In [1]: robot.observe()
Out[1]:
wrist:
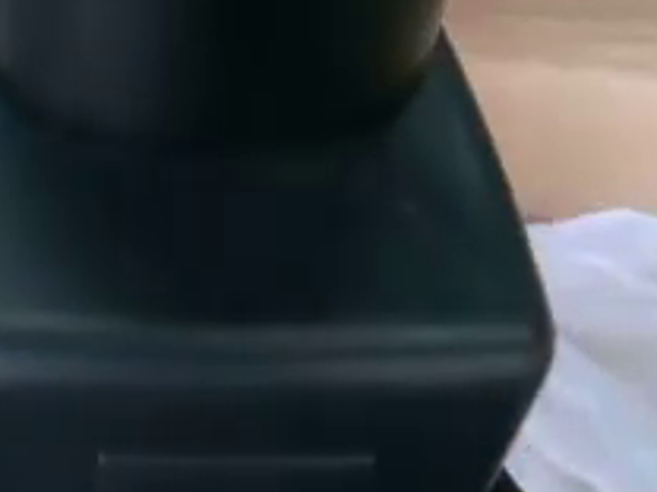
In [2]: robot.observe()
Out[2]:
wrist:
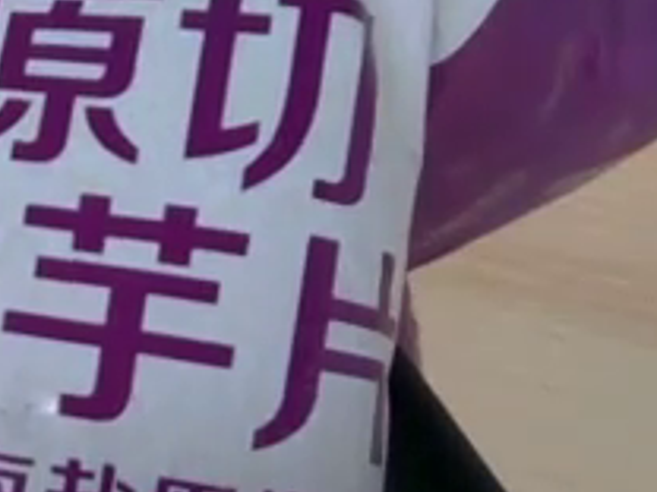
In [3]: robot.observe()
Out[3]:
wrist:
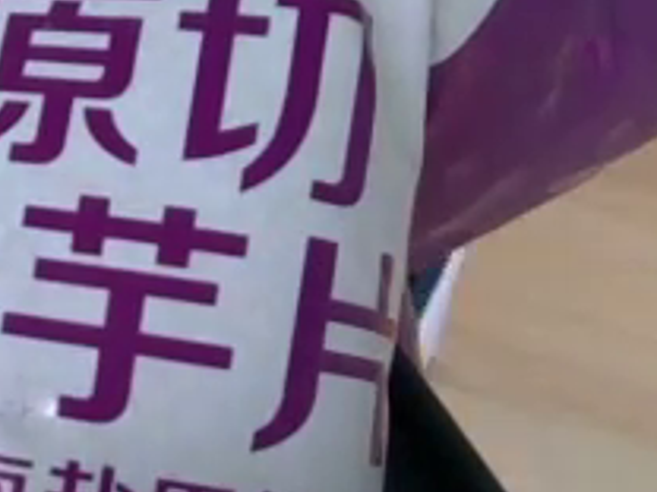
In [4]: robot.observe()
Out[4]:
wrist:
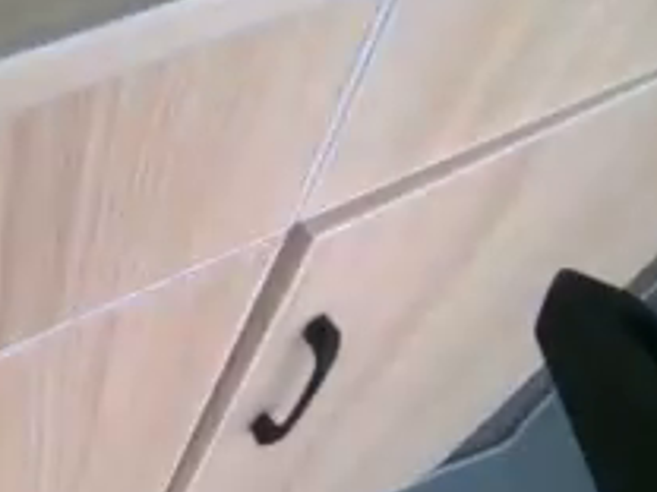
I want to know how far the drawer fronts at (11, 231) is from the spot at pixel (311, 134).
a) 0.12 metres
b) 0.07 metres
a)
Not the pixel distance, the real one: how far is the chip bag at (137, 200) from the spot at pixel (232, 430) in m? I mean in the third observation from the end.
0.02 metres
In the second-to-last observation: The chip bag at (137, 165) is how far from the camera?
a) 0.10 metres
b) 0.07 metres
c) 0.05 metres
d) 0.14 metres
b)
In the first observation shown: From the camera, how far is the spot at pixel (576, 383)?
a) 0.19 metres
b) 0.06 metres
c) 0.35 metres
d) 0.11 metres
c)
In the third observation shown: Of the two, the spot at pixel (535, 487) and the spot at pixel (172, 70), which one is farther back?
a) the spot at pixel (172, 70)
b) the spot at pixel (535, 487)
b)
